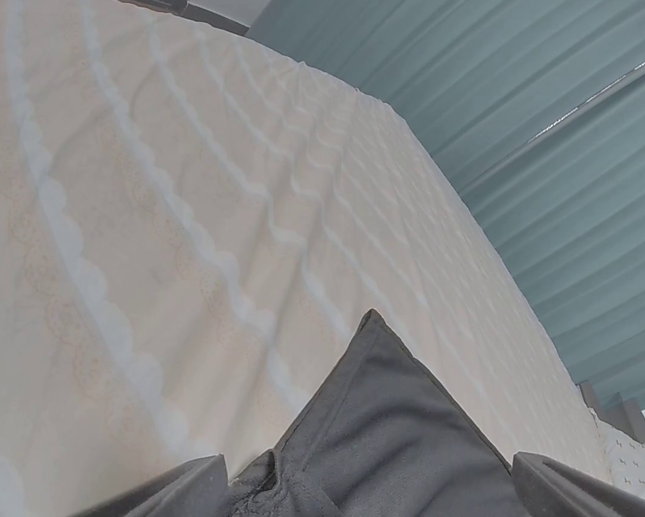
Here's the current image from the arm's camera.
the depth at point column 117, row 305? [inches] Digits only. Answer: 5.6
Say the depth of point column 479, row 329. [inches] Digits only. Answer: 18.8
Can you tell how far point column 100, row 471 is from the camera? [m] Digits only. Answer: 0.095
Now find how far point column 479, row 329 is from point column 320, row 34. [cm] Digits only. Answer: 190.4
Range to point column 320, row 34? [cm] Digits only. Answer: 168.2
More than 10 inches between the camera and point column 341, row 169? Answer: Yes
